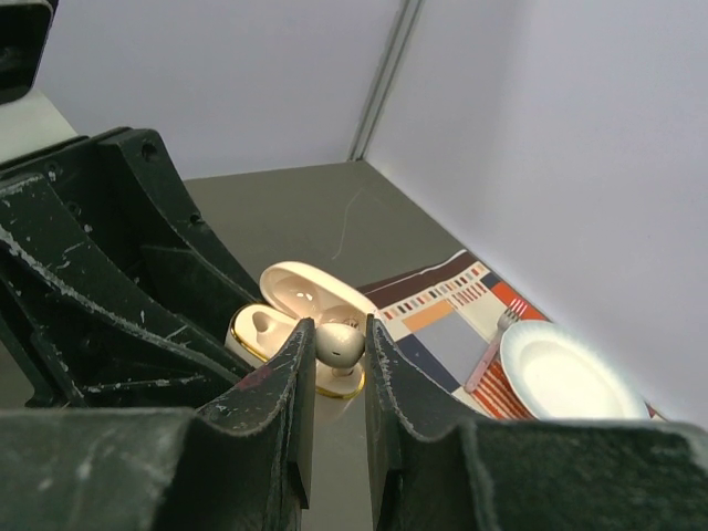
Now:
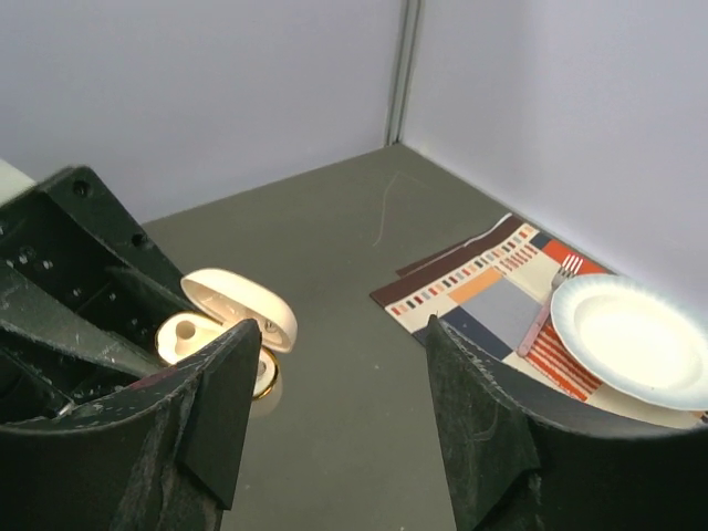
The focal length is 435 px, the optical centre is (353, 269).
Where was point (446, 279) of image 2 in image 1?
[401, 304]
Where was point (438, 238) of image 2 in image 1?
[396, 262]
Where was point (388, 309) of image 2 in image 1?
hidden
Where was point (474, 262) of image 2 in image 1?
[428, 292]
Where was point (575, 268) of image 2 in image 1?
[520, 312]
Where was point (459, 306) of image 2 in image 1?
[412, 334]
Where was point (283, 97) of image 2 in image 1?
[260, 89]
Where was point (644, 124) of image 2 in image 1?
[598, 189]
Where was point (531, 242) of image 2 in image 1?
[482, 281]
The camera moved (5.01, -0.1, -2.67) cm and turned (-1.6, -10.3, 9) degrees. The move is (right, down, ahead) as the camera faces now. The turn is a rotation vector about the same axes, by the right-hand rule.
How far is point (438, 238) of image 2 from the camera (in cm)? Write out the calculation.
In image 1: (396, 262)
Lens distortion: small
Without the rotation = (396, 262) rotated by (1.6, 10.3, -9) degrees = (474, 236)
Parallax in x = 474 - 438 = 36 px
Pixels from centre = 474 - 353 = 121 px
Depth = (focal length * move right - pixels from centre * move ahead) / parallax = (435 * 5.01 - 121 * (-2.67)) / 36 = (2179.35 - (-323.07)) / 36 = 2502.42 / 36 = 69.5 cm
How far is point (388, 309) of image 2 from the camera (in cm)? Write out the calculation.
In image 1: hidden, so can't triangulate
Depth by eye: about 56.6 cm
